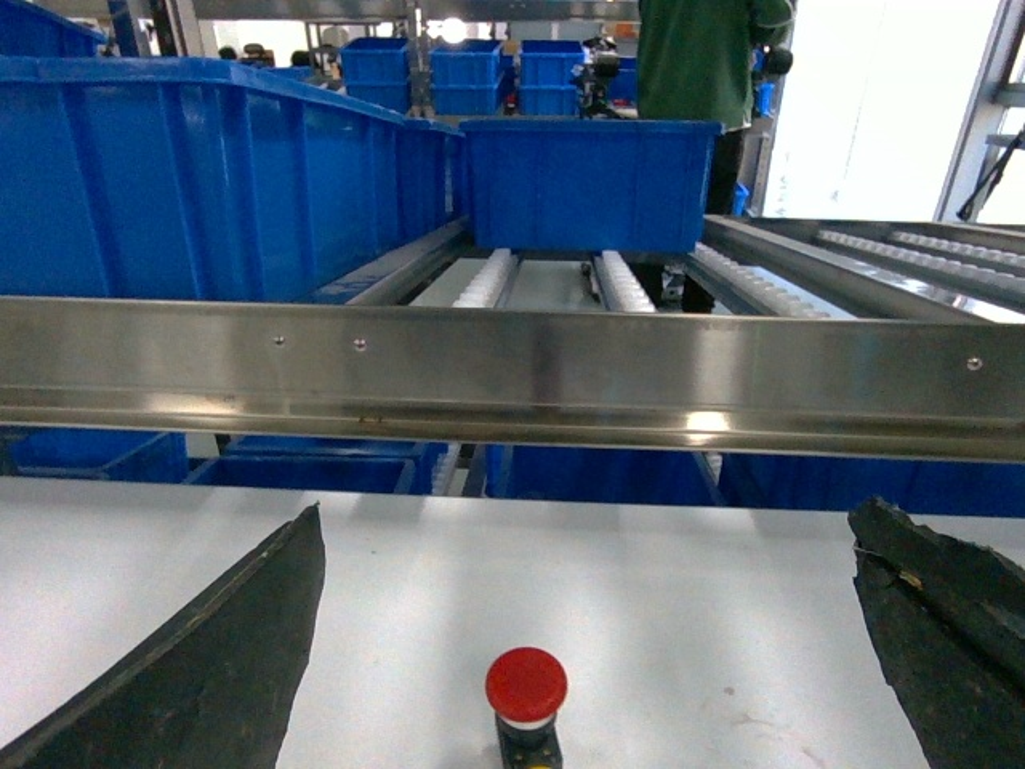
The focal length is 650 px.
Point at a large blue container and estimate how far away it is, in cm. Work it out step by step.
Pixel: (189, 177)
Endpoints: (198, 298), (201, 59)
Size in the image = sqrt((201 - 198)^2 + (298 - 59)^2) = 239 px
Physical size: about 14.9 cm
Depth = focal length * physical size / size in the image = 650 * 14.9 / 239 = 40.5 cm
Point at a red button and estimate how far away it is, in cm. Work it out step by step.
Pixel: (524, 684)
Endpoints: (486, 684), (567, 684)
Size in the image = 567 - 486 = 81 px
Physical size: about 3.8 cm
Depth = focal length * physical size / size in the image = 650 * 3.8 / 81 = 30.5 cm
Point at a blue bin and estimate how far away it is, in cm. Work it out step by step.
Pixel: (532, 167)
Endpoints: (471, 182), (705, 187)
Size in the image = sqrt((705 - 471)^2 + (187 - 182)^2) = 234 px
Physical size: about 32.2 cm
Depth = focal length * physical size / size in the image = 650 * 32.2 / 234 = 89.4 cm
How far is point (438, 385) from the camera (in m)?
0.439
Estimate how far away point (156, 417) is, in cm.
46.6
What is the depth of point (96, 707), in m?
0.062
